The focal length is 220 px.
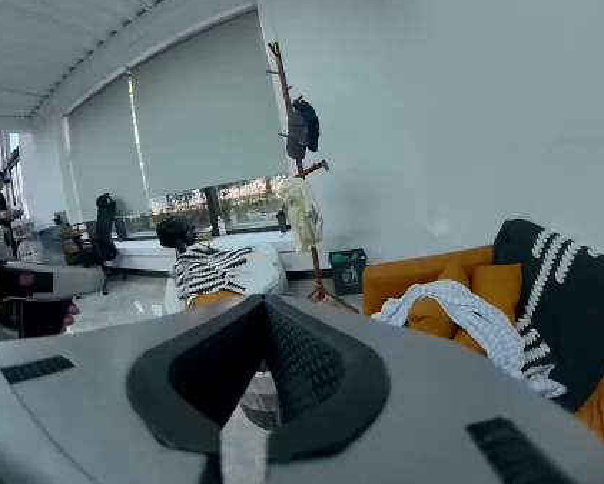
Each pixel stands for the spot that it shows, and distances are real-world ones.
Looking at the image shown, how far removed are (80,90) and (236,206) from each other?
2842 mm

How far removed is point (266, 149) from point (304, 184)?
0.853 meters

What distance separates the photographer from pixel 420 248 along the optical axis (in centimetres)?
170.0

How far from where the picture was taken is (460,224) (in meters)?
1.215

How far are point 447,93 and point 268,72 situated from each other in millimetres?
1051

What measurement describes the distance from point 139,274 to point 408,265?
2.806 m

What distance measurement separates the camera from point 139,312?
1.588 metres

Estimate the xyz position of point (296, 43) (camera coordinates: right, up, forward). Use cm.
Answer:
(1.8, 149.5, 122.9)

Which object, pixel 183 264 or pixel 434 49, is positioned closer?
pixel 434 49

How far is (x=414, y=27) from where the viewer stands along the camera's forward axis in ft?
2.986

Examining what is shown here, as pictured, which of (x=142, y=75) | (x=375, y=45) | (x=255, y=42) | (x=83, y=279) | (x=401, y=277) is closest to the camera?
(x=83, y=279)

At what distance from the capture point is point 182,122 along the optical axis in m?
1.717

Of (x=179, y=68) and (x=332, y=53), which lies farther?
(x=179, y=68)

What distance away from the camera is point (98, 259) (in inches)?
72.17

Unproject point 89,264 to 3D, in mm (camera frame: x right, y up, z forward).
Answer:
(-2346, -394, 1800)

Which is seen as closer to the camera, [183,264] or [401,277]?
[401,277]

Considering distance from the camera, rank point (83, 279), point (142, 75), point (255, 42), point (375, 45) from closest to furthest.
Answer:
point (83, 279) < point (375, 45) < point (255, 42) < point (142, 75)

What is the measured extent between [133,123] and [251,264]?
2.151 m

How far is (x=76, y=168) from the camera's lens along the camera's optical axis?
2.073 m

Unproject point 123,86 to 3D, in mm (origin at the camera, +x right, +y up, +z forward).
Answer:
(-2091, 1755, 1586)

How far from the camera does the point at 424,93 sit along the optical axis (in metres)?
1.156

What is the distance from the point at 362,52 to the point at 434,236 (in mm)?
1466

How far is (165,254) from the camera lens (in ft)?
6.826
